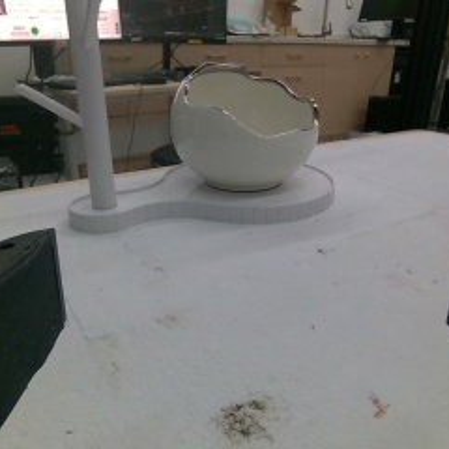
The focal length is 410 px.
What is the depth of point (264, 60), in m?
2.651
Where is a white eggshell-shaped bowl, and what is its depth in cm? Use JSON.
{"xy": [227, 128], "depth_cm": 32.0}
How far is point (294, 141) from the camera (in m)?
0.334
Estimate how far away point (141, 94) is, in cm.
147.3
